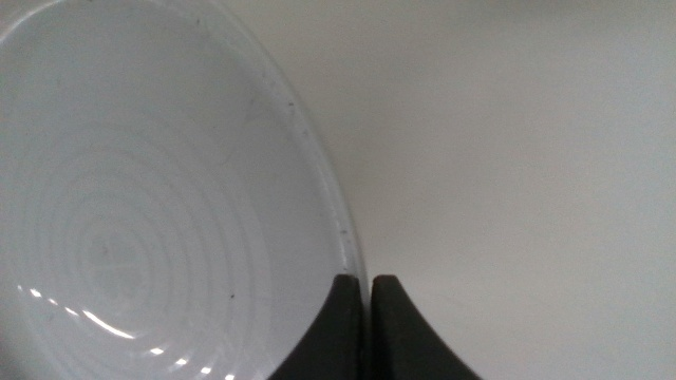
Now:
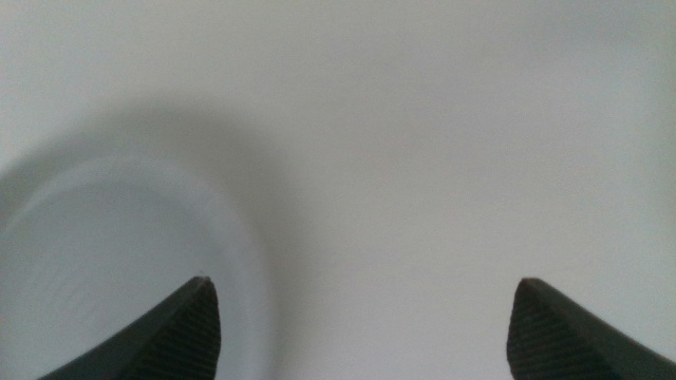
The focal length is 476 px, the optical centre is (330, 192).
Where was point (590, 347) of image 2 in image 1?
on the gripper
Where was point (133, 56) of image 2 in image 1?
out of view
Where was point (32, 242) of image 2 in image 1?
out of view
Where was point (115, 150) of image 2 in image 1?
out of view
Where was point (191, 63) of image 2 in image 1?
out of view
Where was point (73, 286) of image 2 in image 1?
out of view
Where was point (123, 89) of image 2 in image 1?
out of view
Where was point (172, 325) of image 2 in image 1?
on the gripper
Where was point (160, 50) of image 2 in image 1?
out of view
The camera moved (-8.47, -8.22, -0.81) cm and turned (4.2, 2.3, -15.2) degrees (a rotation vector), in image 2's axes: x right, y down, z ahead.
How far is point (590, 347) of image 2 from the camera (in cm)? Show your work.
Match in image 1: it moves with the camera, so can't triangulate
Estimated depth ~ 8.5 cm
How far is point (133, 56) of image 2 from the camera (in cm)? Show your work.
Match in image 1: out of view, so can't triangulate
Estimated depth ~ 23.1 cm
